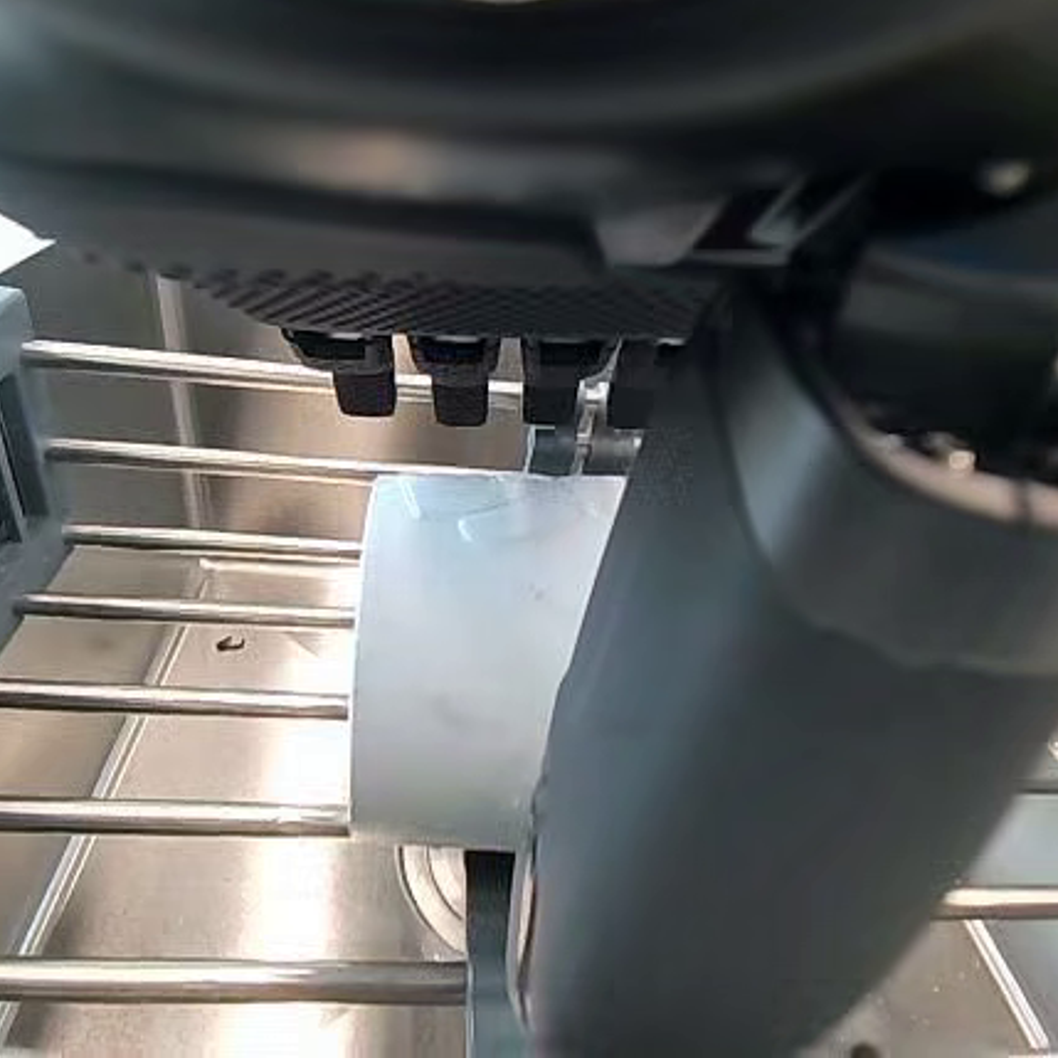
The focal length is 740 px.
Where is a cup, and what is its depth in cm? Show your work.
Location: (450, 662)
Opposite edges: (445, 845), (498, 471)
Size in the image = √((498 - 445)² + (845 - 471)²) = 378 px
Physical size ≈ 6.4 cm
Depth = focal length × physical size / size in the image = 740 × 6.4 / 378 = 12.5 cm
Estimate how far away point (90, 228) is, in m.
0.052
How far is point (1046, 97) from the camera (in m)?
0.041
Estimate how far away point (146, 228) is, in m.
0.052
